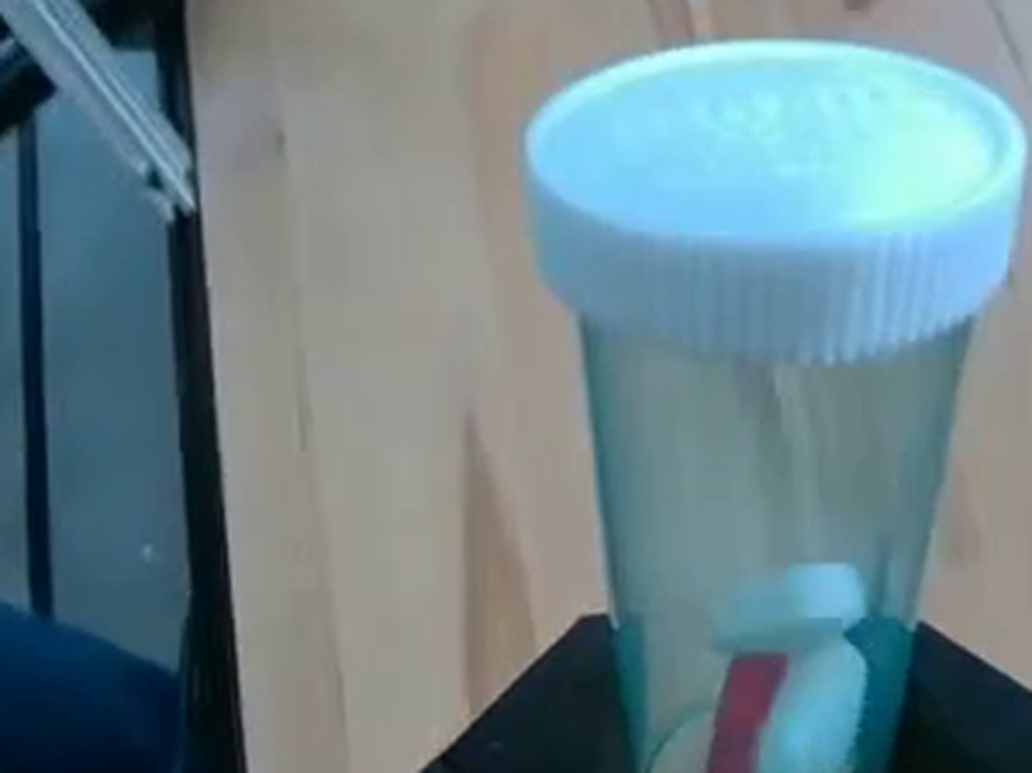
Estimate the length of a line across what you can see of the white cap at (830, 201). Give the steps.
Actual size: about 2.7 cm
Edge pixels: (529, 201), (1019, 201)
Apparent size = 1019 - 529 = 490 px
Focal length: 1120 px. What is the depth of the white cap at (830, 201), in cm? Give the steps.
Distance from the camera = focal length * actual size / apparent size = 1120 * 2.7 / 490 = 6.2 cm
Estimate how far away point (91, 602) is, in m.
1.811
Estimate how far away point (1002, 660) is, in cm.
25.8
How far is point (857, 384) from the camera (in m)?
0.063
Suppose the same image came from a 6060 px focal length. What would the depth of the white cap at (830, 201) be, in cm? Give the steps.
Distance from the camera = focal length * actual size / apparent size = 6060 * 2.7 / 490 = 33.4 cm
